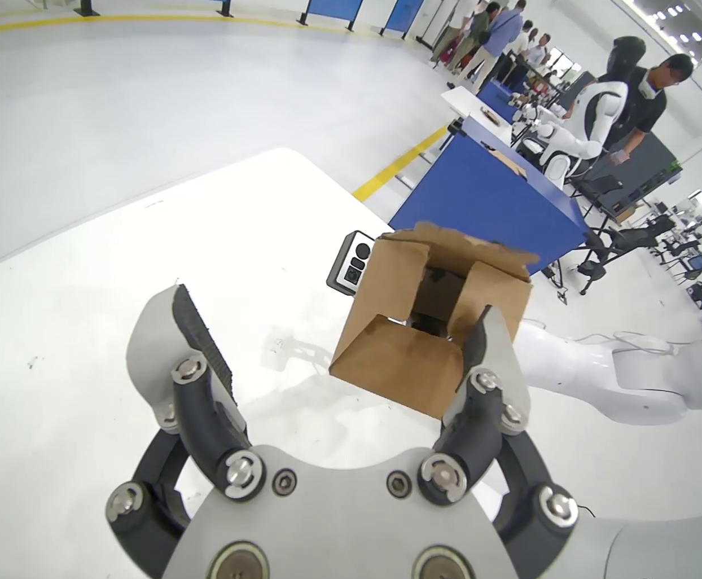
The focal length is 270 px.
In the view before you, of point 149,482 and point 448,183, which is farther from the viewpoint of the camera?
point 448,183

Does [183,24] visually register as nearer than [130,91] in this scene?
No

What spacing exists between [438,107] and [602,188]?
8.392 ft

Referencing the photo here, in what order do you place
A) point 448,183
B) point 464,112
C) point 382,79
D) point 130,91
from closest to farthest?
1. point 448,183
2. point 130,91
3. point 464,112
4. point 382,79

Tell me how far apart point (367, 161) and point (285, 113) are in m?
0.738

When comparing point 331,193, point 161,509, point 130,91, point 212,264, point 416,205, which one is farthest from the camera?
point 130,91

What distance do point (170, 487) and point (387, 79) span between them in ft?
15.333

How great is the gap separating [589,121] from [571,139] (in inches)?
6.63

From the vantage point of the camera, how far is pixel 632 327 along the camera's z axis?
2926 millimetres

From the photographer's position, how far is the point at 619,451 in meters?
1.801

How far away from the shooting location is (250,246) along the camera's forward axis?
447 millimetres

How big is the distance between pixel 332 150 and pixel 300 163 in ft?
5.386

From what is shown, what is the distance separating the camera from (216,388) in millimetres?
79

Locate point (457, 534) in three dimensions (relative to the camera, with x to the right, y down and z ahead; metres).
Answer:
(0.022, 0.050, 0.052)

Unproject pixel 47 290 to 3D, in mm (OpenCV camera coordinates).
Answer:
(-360, 0, 282)

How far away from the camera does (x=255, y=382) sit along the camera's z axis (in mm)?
339

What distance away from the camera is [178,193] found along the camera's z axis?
1.424ft

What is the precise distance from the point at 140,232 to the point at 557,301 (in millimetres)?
2938

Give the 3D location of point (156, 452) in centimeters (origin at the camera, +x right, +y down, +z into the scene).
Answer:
(-5.8, 4.8, 7.3)

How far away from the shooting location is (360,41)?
4.149 meters

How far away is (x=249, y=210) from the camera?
1.588ft

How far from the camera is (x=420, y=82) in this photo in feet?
13.935

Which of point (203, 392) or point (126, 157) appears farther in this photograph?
point (126, 157)
